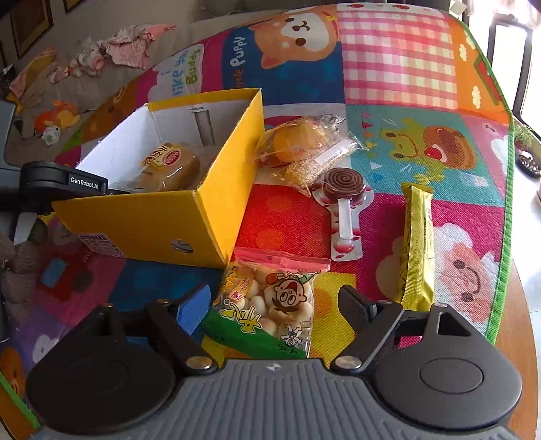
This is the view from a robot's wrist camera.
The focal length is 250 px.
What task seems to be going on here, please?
Packing snacks into a box.
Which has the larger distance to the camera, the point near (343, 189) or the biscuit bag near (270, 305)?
the point near (343, 189)
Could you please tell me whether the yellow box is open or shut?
The yellow box is open at the top.
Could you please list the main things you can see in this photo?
I can see an open yellow box, several snack packets, a slim yellow packet, a dark round-topped item with a pale wrapper, a colourful patchwork cloth with cartoon animals, and black gripper parts.
